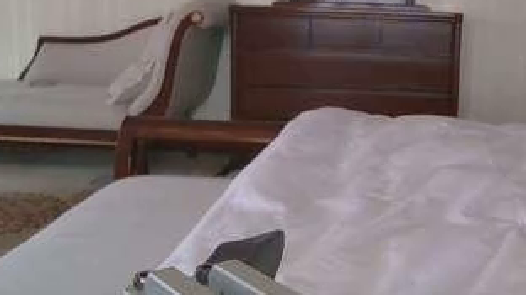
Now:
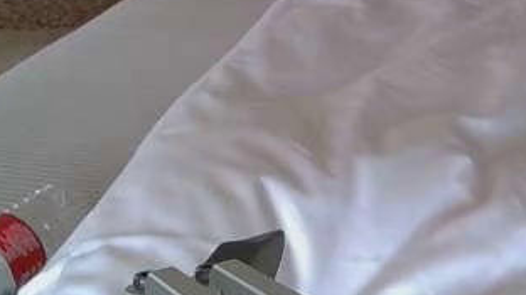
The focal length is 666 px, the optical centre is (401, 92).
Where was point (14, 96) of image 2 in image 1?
out of view
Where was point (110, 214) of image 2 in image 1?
out of view
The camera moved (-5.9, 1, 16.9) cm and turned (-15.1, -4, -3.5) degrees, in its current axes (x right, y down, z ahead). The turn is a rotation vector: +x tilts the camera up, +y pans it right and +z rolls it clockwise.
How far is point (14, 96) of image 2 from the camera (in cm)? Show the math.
Same point in image 1: out of view, so can't triangulate
Estimated depth ≈ 94.7 cm
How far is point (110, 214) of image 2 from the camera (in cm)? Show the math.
Same point in image 1: out of view, so can't triangulate
Estimated depth ≈ 37.8 cm
